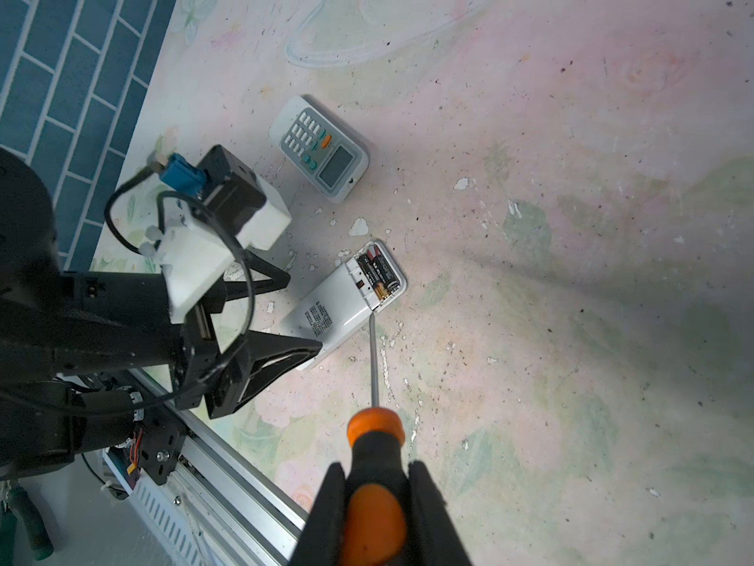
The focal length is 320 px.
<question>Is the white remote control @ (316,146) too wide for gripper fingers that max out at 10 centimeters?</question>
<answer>no</answer>
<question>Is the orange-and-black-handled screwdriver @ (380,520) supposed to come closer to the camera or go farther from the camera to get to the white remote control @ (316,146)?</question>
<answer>farther</answer>
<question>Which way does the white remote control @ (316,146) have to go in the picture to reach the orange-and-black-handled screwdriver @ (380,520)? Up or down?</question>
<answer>down</answer>
